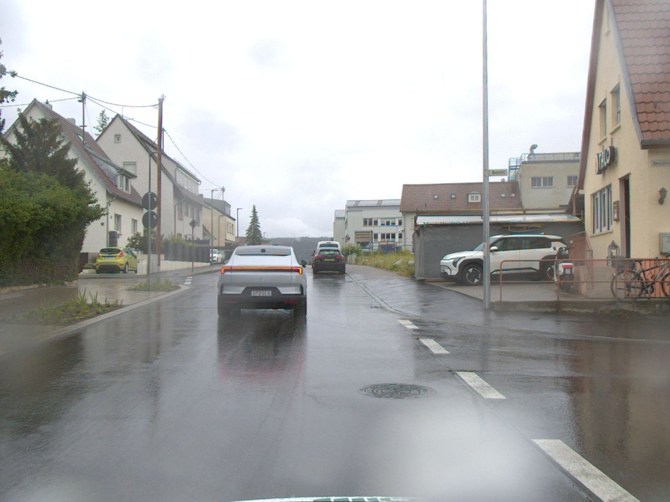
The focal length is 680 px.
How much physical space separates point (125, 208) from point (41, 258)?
25119mm

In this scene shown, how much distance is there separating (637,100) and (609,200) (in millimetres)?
4761

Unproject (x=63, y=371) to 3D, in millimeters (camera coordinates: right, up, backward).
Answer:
(-8313, -3520, -20628)

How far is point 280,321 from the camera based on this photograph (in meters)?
14.1

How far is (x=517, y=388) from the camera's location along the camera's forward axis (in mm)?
7378

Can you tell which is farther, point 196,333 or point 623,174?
point 623,174

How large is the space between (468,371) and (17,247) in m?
15.4

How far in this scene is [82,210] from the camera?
2257cm

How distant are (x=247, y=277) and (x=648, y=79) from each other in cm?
1107

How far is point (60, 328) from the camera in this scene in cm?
1217

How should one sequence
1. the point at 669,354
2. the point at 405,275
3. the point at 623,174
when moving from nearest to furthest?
the point at 669,354 < the point at 623,174 < the point at 405,275

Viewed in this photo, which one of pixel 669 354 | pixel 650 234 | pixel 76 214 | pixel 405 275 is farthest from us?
pixel 405 275

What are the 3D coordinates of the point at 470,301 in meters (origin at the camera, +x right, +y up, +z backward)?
(3.25, -1.16, -16.28)

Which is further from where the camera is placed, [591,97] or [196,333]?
[591,97]

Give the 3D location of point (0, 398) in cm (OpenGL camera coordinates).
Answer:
(-841, -352, -1695)

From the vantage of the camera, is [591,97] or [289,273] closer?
[289,273]

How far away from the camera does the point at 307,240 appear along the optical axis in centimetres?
1418

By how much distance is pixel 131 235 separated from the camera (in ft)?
157

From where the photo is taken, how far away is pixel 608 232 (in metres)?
20.5

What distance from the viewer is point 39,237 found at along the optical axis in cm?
2165

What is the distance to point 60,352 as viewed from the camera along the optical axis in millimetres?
22154

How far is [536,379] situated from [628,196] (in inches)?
489

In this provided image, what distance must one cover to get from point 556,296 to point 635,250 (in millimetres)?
3559
